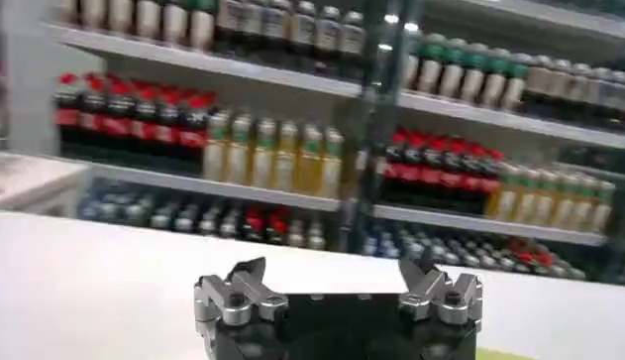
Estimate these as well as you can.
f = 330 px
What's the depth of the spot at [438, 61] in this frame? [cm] 103.1 cm
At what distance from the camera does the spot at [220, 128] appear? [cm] 97.5 cm
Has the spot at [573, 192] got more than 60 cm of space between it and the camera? Yes
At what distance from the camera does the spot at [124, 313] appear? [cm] 31.4 cm
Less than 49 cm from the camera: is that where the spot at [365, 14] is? No
